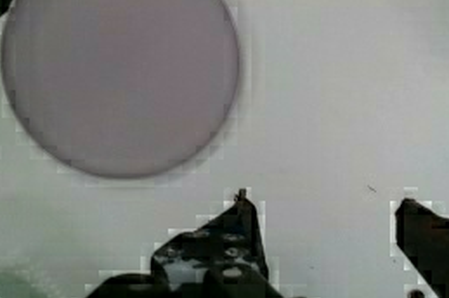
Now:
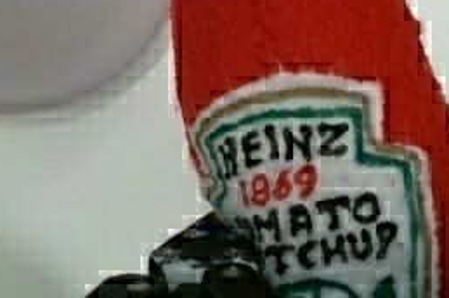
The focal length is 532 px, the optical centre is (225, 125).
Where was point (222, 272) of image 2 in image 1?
on the gripper
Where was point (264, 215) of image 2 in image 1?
moved
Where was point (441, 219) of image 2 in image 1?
moved
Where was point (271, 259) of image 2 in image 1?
moved
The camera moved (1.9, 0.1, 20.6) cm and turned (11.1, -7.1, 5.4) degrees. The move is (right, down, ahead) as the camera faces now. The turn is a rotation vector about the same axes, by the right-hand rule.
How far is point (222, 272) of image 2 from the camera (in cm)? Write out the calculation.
Same point in image 1: it moves with the camera, so can't triangulate
Depth ≈ 10.9 cm
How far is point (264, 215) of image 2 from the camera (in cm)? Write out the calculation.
Same point in image 1: it moved, so can't triangulate
Depth ≈ 11.7 cm
